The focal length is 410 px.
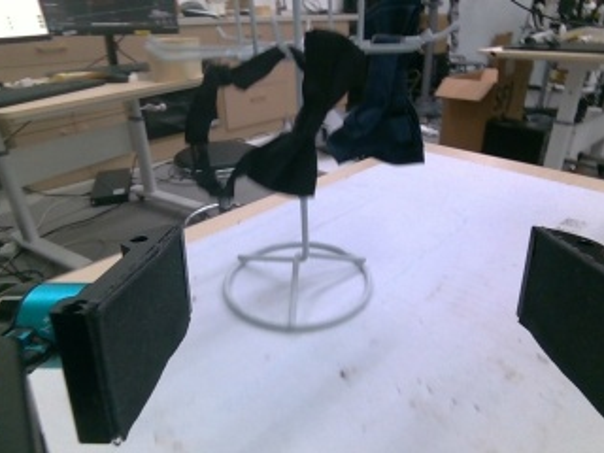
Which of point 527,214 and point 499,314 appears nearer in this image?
point 499,314

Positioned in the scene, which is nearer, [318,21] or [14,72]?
[14,72]

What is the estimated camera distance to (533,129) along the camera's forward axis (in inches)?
79.20

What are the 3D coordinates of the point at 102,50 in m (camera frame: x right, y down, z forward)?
(-1.074, -0.953, 2.231)

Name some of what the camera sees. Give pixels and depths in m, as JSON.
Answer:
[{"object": "black cloth", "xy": [308, 123], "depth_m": 0.254}]

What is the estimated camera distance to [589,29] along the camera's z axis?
2117 mm

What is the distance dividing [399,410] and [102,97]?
1365 mm

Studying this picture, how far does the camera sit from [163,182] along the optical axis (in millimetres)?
2357

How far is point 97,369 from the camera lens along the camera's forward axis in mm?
62

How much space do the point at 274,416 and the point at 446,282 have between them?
8.11 inches

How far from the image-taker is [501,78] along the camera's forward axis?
2.193m

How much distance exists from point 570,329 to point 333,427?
20.4cm

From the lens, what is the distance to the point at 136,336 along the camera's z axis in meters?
0.072

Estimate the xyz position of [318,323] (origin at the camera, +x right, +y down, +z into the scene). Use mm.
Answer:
(13, 78, 330)

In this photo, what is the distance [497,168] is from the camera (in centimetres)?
64.3

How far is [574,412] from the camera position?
25.2cm

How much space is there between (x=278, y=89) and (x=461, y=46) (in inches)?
74.58

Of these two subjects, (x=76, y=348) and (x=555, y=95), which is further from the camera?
(x=555, y=95)
